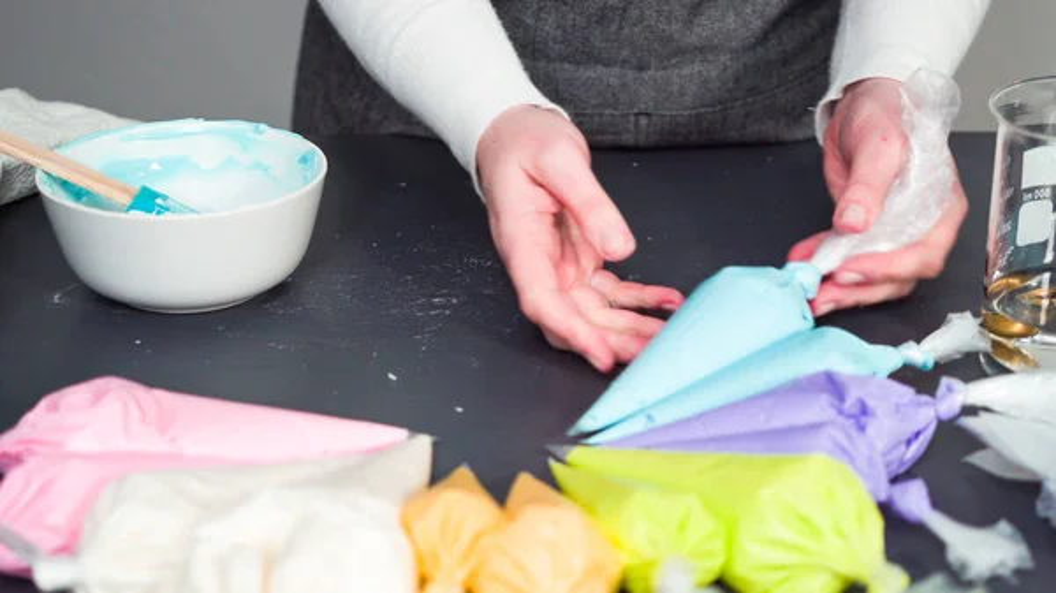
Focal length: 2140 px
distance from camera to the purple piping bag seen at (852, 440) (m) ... 1.1
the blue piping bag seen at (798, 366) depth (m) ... 1.2
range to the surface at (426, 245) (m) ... 1.3
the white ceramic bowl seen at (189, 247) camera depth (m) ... 1.2
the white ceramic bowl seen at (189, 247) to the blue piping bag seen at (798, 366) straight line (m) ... 0.4
